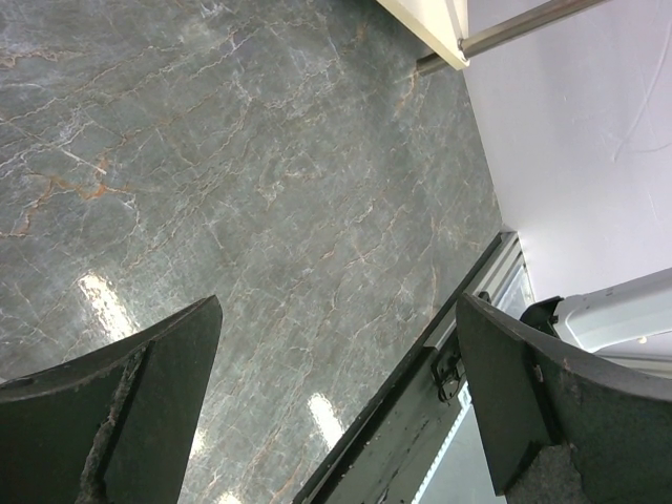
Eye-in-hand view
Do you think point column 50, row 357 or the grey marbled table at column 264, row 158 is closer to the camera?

point column 50, row 357

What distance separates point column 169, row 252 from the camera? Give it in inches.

11.6 in

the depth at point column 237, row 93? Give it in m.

0.349 m

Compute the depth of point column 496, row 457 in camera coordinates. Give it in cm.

11.1 cm

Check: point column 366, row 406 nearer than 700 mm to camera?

yep

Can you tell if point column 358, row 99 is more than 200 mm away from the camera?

yep

